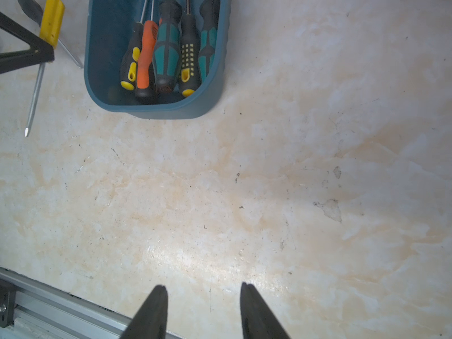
Operator: Would a gripper entering from the left border of the photo reach the teal storage box at (114, 14) sooner than one entering from the right border?
Robot: yes
Operator: To centre the teal storage box at (114, 14) in the next shot, should the wrist yaw left or right?
Robot: left
